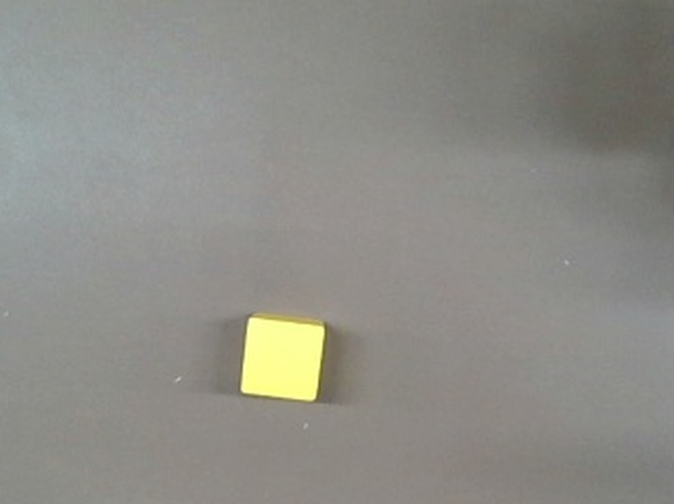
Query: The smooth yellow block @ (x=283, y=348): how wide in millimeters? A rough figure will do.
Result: About 49 millimetres
